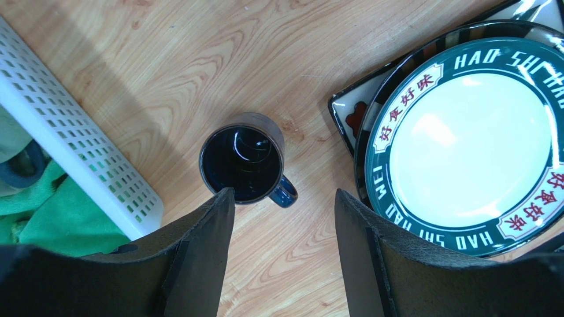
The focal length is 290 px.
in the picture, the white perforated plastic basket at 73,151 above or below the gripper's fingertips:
Above
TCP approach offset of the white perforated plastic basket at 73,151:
4.6 cm
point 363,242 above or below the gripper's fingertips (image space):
Below
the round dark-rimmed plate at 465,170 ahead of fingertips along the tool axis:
8.8 cm
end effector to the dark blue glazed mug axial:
9.8 cm
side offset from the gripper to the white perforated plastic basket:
14.4 cm to the left
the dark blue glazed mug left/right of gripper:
Left
